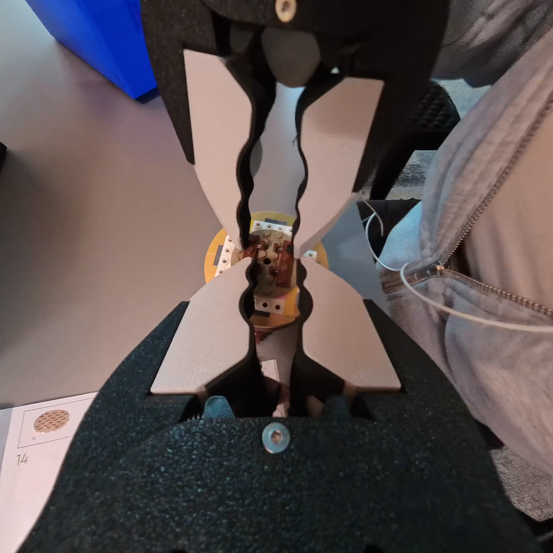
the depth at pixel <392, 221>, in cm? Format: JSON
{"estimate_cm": 36.1}
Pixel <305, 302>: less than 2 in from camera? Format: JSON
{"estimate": false}
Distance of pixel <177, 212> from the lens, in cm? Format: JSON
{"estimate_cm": 23.8}
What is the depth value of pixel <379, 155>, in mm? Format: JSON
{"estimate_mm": 94}
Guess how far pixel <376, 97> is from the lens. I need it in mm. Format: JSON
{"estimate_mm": 81}
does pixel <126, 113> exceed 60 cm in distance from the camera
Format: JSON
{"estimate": false}
